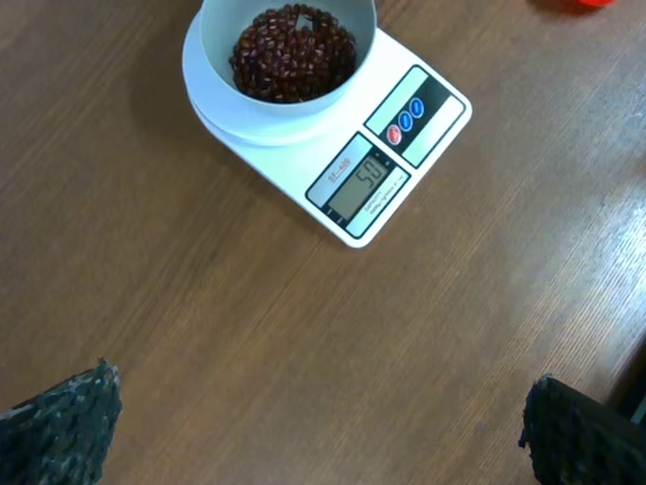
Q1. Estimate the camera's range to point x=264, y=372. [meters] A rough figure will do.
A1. 0.34 meters

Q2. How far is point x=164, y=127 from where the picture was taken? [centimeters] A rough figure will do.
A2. 38 centimeters

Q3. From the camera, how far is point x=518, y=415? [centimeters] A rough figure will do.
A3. 33 centimeters

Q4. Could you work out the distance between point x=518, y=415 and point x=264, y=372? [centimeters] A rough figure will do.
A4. 20 centimeters

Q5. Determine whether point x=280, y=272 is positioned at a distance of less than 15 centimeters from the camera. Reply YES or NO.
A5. NO

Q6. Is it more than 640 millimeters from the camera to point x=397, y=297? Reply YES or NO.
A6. NO

